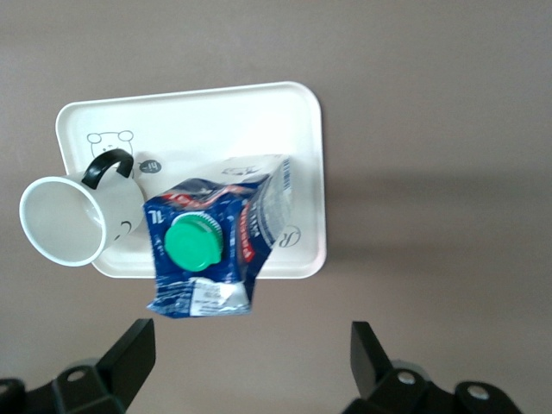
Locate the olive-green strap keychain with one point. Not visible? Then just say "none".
none

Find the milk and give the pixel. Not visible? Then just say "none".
(211, 247)

